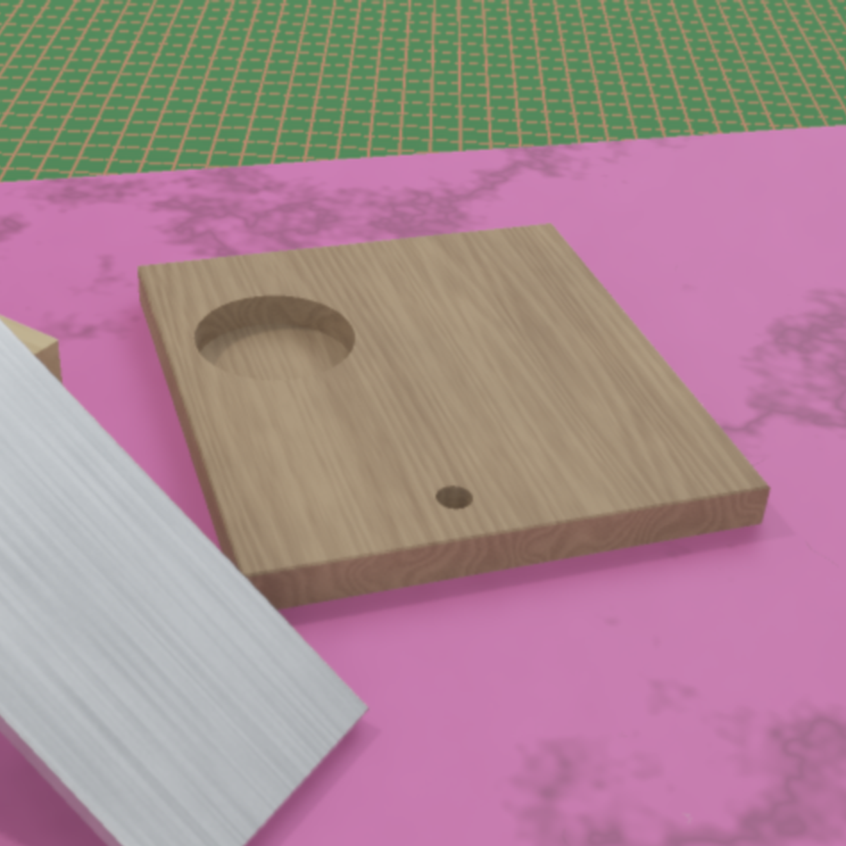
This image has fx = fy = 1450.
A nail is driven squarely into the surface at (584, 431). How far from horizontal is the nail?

90 degrees

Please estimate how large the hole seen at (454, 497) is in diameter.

0.9 cm

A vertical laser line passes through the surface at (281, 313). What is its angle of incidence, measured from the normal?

90 degrees

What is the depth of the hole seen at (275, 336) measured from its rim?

0.9 cm

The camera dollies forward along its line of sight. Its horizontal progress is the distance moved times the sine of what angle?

55 degrees

